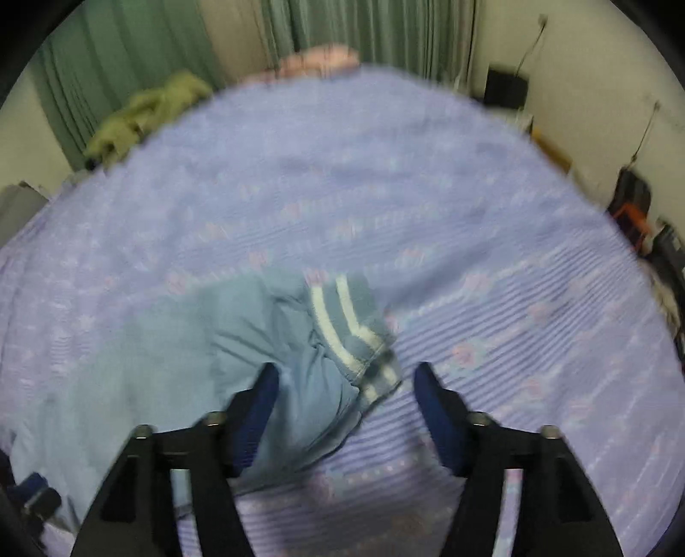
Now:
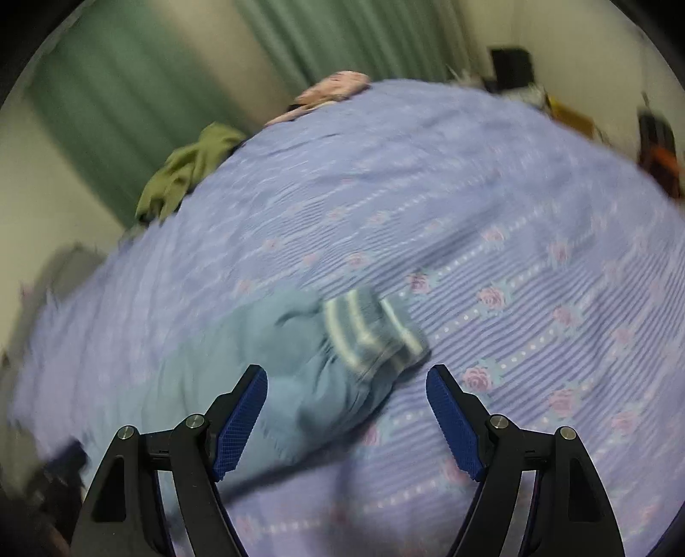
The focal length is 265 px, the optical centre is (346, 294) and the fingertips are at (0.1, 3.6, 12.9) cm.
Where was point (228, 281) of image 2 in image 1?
[159, 267]
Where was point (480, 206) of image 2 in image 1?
[464, 241]
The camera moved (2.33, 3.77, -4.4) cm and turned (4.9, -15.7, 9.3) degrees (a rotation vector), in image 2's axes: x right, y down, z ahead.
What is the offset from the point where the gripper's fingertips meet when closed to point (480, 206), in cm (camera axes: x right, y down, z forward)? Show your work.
In image 1: (464, 241)
Lens distortion: too large to triangulate
Estimated depth ≈ 24.3 cm
Right of the camera ≈ 14.1 cm
Down from the camera ≈ -9.3 cm
Offset = (right, down, depth) - fingertips = (14.1, -9.3, 24.3) - (0.1, 3.6, 12.9) = (14.0, -12.9, 11.4) cm
If I closed now, would that point be between the fingertips? no
